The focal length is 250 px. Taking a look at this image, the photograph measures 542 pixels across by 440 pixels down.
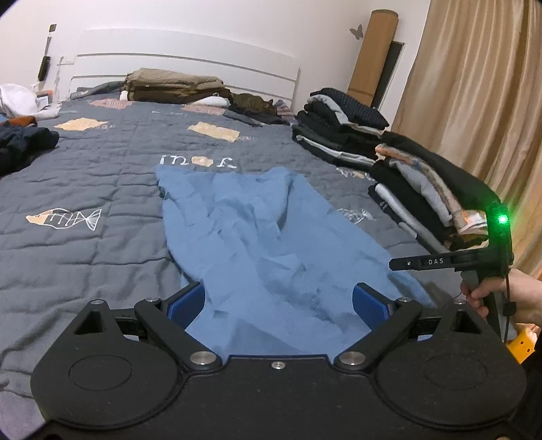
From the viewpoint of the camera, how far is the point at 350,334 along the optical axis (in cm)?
25.7

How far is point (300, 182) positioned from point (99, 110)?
101.7 cm

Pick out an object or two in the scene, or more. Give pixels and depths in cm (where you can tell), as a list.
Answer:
- curtain (476, 100): 101.1 cm
- blue garment (267, 237)

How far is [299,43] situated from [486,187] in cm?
184.9

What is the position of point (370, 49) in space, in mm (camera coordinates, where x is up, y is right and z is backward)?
(1470, 832, -1707)

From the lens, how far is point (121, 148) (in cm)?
57.2

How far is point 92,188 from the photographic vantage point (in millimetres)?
376

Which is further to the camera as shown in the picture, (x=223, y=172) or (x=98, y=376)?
(x=223, y=172)

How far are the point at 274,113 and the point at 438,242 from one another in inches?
50.02

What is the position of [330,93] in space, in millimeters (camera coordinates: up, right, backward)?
(529, 242, -950)

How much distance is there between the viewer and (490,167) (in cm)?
100.7

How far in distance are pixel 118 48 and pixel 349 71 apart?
6.336ft

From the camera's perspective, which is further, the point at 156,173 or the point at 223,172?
the point at 223,172

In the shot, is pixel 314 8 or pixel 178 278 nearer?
pixel 178 278

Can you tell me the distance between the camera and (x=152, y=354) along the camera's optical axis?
5.9 cm

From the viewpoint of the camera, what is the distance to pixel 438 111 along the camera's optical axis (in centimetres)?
129.1

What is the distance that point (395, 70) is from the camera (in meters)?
1.628

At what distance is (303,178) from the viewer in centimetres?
64.8
